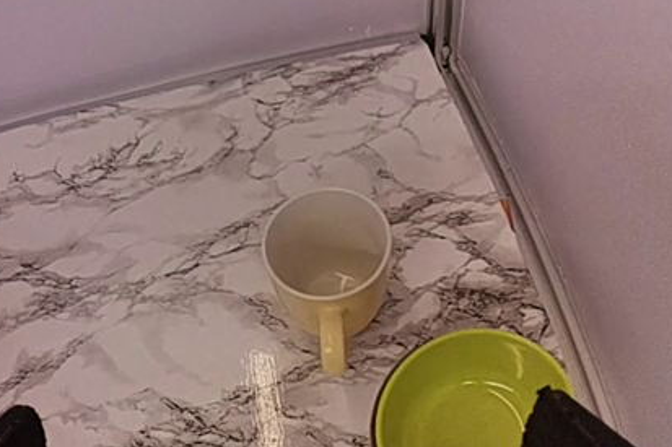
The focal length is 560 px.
Since the pale yellow mug won't move, the lime-green bowl at [454, 405] must go to the left in the image to meet it.
the on-screen vertical direction for getting the lime-green bowl at [454, 405] to the pale yellow mug is up
